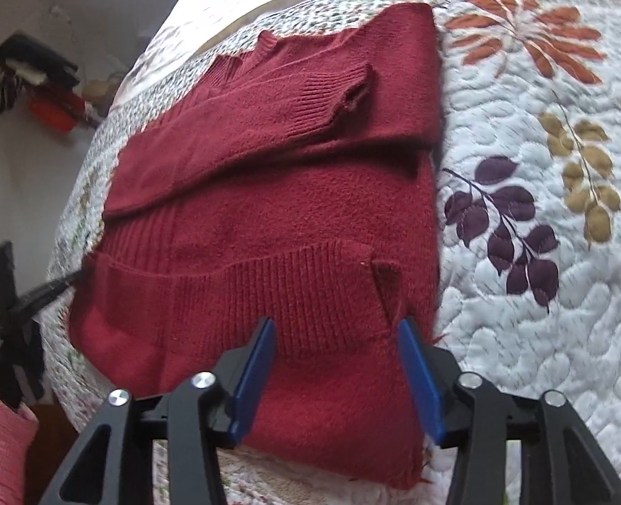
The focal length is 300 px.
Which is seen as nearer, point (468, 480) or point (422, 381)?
point (468, 480)

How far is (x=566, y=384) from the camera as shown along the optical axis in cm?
10.3

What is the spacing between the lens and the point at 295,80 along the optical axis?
0.26 m

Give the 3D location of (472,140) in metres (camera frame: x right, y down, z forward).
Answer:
(0.105, -0.074, 0.165)

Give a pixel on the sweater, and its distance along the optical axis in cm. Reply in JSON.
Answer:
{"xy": [289, 204], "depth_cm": 22.8}

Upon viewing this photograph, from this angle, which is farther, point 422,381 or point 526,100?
point 526,100

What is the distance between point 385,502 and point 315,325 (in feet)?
0.45

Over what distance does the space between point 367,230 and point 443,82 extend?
0.450 feet

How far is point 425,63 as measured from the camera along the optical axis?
190mm

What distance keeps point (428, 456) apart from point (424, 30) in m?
0.32

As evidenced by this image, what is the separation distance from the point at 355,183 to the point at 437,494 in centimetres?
21.1

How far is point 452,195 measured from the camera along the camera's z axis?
16.4cm

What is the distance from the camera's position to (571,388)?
10.1 cm

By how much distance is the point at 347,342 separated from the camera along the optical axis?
173mm

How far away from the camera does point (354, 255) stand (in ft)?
0.60

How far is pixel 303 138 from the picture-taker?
228 millimetres

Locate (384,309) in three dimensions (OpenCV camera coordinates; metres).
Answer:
(0.042, 0.033, 0.166)

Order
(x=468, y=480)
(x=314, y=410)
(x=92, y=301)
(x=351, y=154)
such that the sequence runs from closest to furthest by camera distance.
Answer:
(x=468, y=480) → (x=314, y=410) → (x=351, y=154) → (x=92, y=301)
